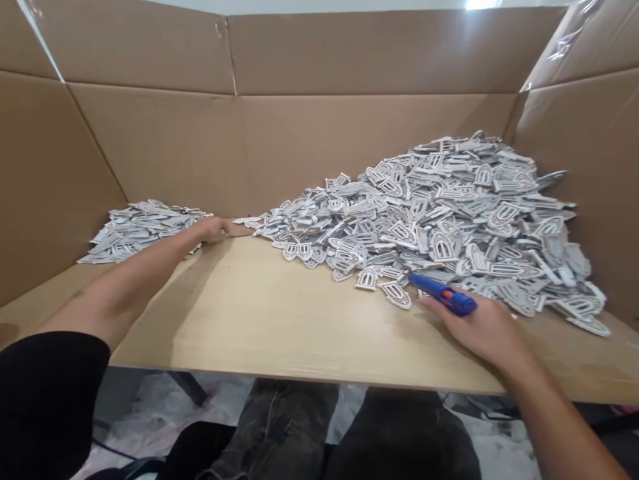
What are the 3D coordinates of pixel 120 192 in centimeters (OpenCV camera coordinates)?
(-55.9, -17.7, 61.1)

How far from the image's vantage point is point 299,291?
17.31 inches

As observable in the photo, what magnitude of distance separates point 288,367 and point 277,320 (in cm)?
9.3

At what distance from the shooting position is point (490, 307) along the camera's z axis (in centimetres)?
31.1

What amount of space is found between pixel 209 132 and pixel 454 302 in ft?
2.461

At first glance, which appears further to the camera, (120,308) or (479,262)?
(479,262)

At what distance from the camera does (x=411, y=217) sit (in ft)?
1.786

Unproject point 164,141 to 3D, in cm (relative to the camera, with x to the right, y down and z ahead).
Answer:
(-41.8, -35.0, 60.0)

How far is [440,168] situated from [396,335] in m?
0.502

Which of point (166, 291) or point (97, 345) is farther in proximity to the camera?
point (166, 291)

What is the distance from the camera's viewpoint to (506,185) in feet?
1.757

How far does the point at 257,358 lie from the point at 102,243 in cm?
51.9

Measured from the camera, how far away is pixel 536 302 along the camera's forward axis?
426mm

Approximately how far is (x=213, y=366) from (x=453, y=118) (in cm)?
88.9

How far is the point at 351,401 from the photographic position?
778 millimetres

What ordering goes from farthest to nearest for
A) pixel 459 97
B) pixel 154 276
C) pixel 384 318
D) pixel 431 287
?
1. pixel 459 97
2. pixel 384 318
3. pixel 431 287
4. pixel 154 276

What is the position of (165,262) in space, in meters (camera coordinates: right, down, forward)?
(-0.221, 0.044, 0.316)

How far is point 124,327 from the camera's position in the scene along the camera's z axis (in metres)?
0.231

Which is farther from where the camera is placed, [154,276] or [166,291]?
[166,291]

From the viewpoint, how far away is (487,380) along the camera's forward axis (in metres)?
0.304

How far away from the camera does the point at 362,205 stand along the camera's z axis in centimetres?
56.4

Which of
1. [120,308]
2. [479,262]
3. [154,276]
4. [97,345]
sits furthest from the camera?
[479,262]

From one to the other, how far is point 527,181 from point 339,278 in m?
0.479
